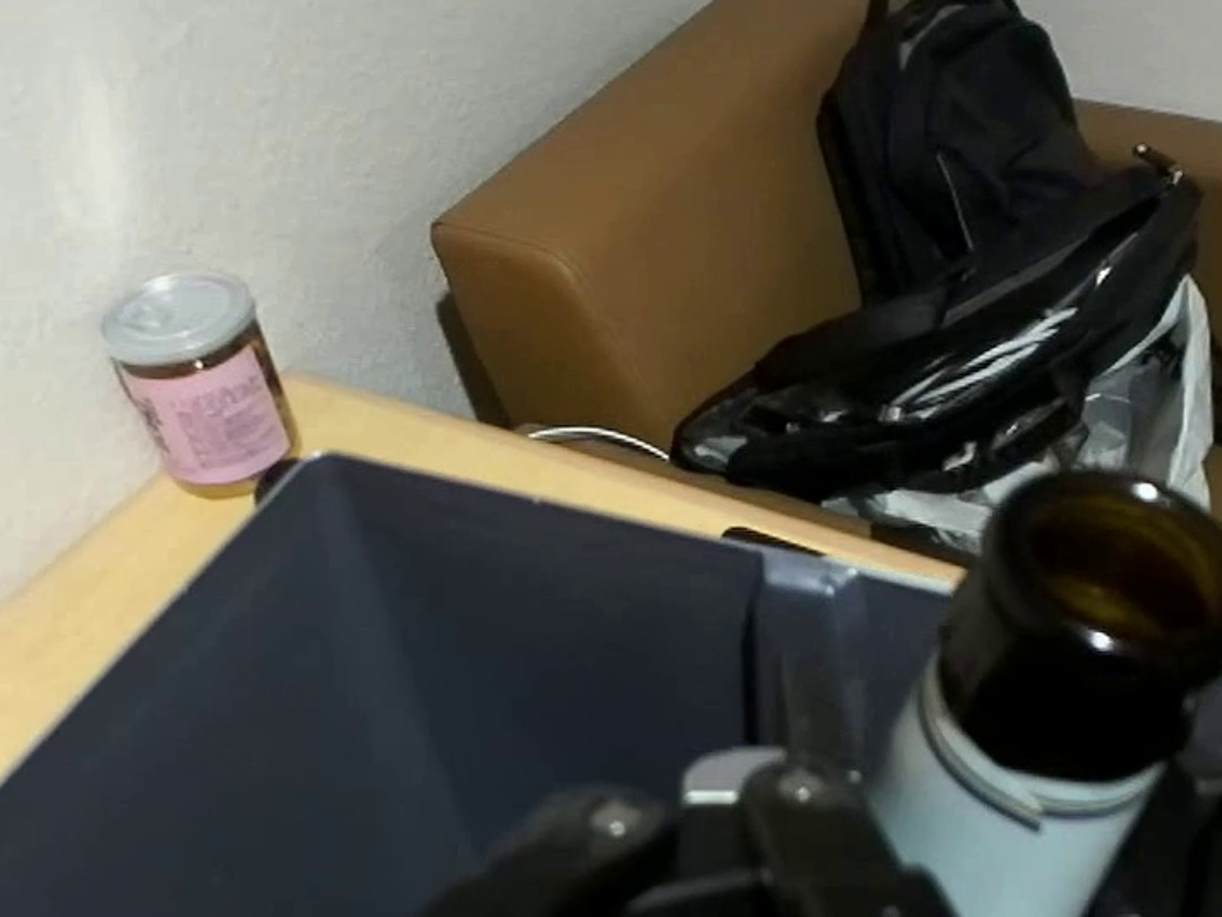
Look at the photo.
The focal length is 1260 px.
Query: How far should the jaws open to grab the jar at (182, 333)?
Result: 0.080 metres, roughly.
Query: Guess the length of the jar at (182, 333).
Result: close to 0.135 metres
